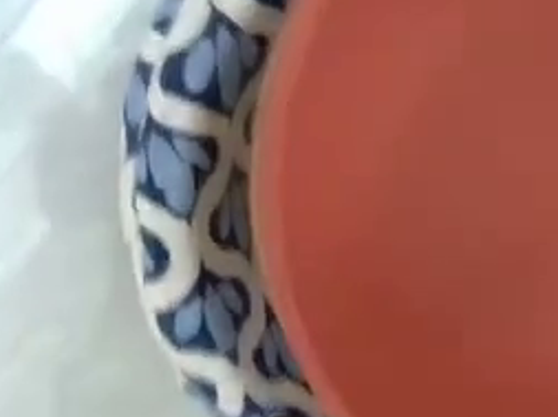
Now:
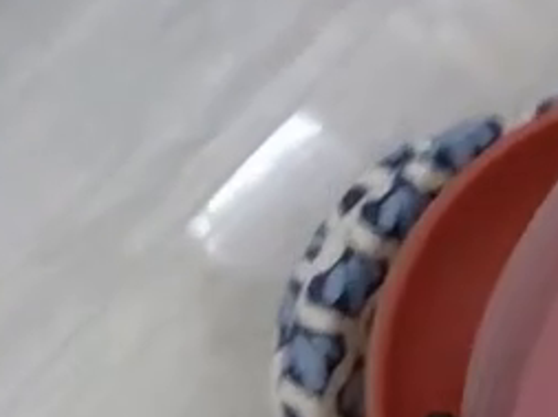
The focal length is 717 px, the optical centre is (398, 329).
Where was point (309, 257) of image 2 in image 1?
[160, 29]
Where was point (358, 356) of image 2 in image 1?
[235, 167]
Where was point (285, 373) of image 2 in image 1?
[141, 188]
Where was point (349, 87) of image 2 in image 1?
out of view
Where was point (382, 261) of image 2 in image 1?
[259, 37]
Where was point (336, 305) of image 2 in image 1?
[203, 97]
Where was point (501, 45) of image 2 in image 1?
out of view
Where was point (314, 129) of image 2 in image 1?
out of view
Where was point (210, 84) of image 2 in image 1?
out of view
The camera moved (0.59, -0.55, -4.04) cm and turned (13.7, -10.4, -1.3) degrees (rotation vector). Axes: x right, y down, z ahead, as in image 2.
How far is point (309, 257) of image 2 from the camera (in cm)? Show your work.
In image 1: (160, 29)
Lens distortion: small
Without the rotation = (160, 29) rotated by (-13.7, 10.4, 1.3) degrees = (313, 220)
Disparity in y = 220 − 257 = -37 px
Pixels from centre = 220 − 329 = -109 px
Depth = (focal length × move down − pixels from centre × move ahead) / disparity = (717 × (-0.55) − (-109) × (-4.04)) / (-37) = (-394.35 − 440.36) / (-37) = -834.71 / (-37) = 22.6 cm
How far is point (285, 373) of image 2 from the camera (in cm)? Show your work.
In image 1: (141, 188)
Lens distortion: small
Without the rotation = (141, 188) rotated by (-13.7, 10.4, 1.3) degrees = (285, 360)
Disparity in y = 360 − 373 = -13 px
Pixels from centre = 360 − 329 = 31 px
Depth = (focal length × move down − pixels from centre × move ahead) / disparity = (717 × (-0.55) − 31 × (-4.04)) / (-13) = (-394.35 − (-125.24)) / (-13) = -269.11 / (-13) = 20.7 cm
